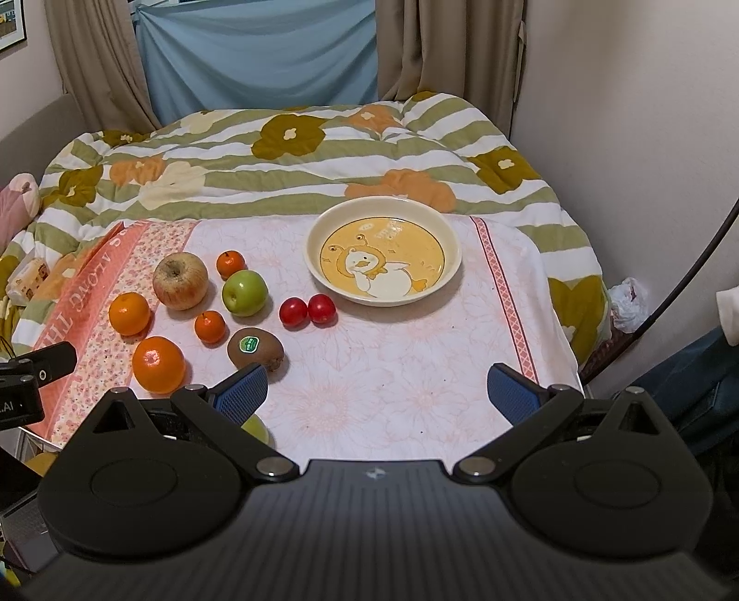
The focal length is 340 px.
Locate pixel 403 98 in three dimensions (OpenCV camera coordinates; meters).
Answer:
(0.124, -0.778, 1.297)

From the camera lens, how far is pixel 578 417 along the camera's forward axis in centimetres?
7.5

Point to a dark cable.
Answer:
[684, 287]

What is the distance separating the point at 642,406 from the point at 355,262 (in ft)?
1.297

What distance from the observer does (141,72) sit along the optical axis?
1.105 m

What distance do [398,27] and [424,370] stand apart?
4.230 ft

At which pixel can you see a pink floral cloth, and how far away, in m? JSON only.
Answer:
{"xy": [393, 370], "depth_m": 0.349}

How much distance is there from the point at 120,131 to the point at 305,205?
1.295 m

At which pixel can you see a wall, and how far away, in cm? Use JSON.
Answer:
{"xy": [647, 139], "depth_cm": 63.8}

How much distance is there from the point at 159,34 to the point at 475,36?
1444 millimetres

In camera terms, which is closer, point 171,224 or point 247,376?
point 247,376

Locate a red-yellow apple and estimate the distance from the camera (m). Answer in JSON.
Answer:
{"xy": [180, 280], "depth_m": 0.360}

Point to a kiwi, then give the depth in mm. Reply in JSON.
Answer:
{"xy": [254, 348], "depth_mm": 320}

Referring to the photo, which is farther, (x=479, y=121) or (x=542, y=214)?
(x=479, y=121)

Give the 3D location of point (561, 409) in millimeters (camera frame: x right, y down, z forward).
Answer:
(47, 31, 73)

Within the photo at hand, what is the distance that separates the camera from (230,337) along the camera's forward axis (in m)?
0.373

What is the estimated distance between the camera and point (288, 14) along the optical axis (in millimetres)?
1147

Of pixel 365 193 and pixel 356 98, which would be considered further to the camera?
pixel 356 98

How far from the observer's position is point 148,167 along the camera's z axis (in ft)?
3.163

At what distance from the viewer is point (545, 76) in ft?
3.434

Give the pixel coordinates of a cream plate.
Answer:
(324, 273)

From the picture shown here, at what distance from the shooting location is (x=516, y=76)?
1217mm

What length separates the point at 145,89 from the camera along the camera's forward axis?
1.177 metres
